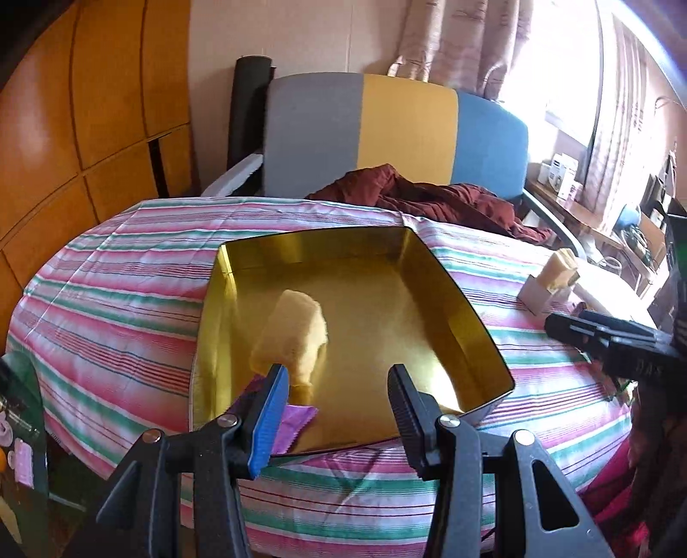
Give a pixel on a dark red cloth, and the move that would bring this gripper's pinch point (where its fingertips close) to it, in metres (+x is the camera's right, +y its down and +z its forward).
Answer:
(430,198), offset (0.240, -0.299, 0.491)

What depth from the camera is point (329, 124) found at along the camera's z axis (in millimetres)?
851

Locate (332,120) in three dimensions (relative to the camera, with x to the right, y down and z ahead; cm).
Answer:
(-2.1, -68.3, 84.2)

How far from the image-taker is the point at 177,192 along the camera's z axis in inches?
40.99

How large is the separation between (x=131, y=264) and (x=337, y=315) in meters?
0.403

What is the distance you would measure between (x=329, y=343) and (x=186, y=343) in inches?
6.71

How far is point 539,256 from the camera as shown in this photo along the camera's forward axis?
0.479 meters

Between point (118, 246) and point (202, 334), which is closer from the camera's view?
point (202, 334)

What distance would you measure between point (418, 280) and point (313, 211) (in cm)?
26.5

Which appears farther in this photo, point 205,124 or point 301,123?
point 205,124

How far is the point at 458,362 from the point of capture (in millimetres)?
271

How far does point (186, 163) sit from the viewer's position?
1.070 metres

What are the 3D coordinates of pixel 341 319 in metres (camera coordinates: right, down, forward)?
(0.004, 0.023, 0.312)

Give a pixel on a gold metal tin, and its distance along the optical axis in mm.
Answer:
[378, 301], 336 mm

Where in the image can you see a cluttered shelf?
[577,212]

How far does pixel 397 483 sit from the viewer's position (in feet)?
0.586

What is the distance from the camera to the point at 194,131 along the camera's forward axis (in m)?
1.066

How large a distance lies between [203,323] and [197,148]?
4.614ft

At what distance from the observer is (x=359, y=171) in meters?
0.634

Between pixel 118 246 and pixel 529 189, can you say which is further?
pixel 529 189
